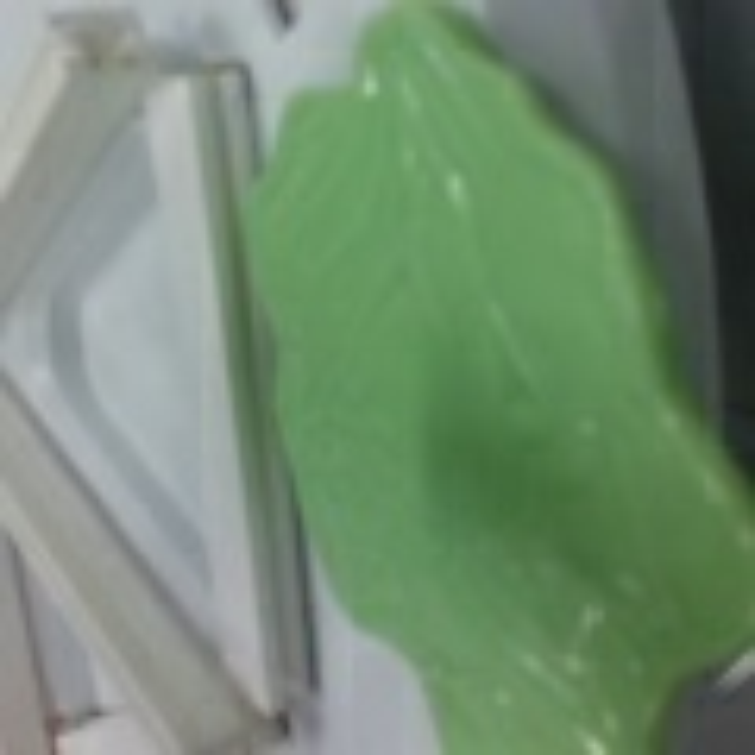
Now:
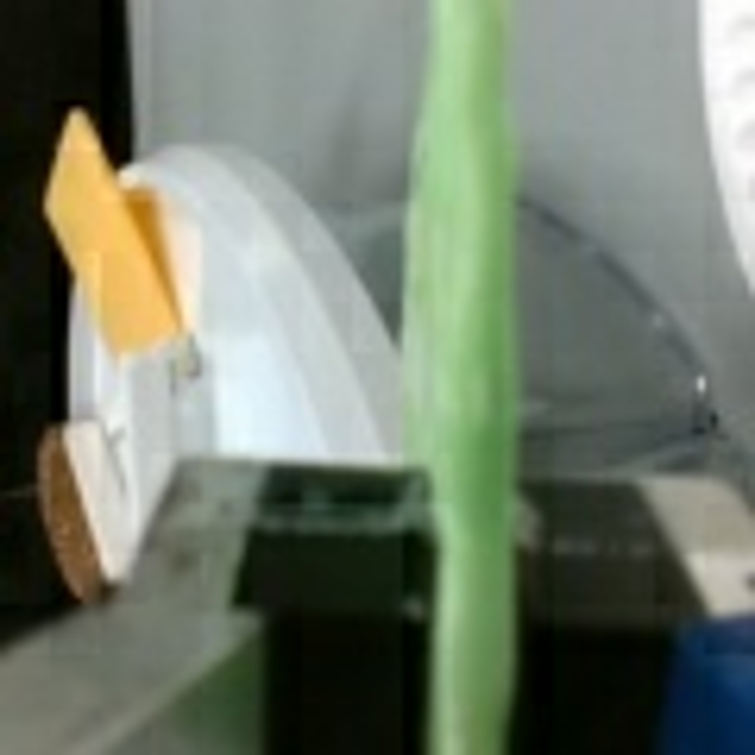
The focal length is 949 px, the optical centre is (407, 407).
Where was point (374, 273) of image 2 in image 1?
out of view
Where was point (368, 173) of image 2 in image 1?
out of view
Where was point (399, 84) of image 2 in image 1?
out of view
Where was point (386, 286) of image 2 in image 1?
out of view
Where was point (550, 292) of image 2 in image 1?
out of view
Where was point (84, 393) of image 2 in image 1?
out of view
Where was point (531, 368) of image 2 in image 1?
out of view
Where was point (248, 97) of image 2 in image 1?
out of view
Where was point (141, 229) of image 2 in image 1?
out of view
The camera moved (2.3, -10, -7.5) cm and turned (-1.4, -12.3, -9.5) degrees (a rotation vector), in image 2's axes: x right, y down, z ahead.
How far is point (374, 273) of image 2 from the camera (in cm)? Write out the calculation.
Match in image 1: out of view, so can't triangulate
Estimated depth: about 26.3 cm
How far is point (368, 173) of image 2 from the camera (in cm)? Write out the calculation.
Match in image 1: out of view, so can't triangulate
Estimated depth: about 32.3 cm
